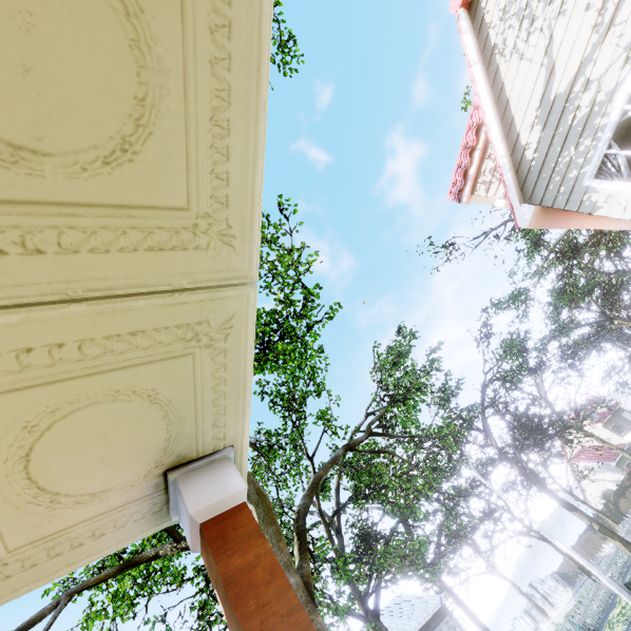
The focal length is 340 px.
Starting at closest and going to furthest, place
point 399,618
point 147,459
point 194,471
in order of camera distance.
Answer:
point 147,459 → point 194,471 → point 399,618

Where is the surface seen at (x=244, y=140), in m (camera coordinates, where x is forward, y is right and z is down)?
(0.92, -0.19, -0.47)

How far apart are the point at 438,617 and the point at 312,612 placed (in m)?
27.9

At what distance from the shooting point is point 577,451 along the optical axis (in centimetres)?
4153

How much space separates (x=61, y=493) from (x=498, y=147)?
9.47 meters

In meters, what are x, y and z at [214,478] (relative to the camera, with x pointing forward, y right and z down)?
(1.24, -0.37, 0.60)

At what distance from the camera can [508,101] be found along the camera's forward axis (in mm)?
7721

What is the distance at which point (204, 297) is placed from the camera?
1.04m

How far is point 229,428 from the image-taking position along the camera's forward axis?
1.32 m

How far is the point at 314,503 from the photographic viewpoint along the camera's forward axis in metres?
17.4

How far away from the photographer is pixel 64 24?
659 millimetres

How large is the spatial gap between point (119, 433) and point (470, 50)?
1048 cm

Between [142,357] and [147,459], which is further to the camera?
[147,459]

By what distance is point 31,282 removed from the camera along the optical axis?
785 mm

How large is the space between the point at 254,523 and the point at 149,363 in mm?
637

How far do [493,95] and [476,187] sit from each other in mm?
2050

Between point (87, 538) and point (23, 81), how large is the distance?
4.30ft

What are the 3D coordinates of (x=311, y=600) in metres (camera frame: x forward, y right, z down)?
(5.18, -0.05, 4.46)

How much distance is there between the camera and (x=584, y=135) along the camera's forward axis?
263 inches

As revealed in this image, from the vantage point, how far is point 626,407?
54.3 m

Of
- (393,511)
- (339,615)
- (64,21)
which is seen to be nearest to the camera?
(64,21)

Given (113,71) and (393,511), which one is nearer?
(113,71)

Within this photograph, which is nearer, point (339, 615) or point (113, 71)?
point (113, 71)
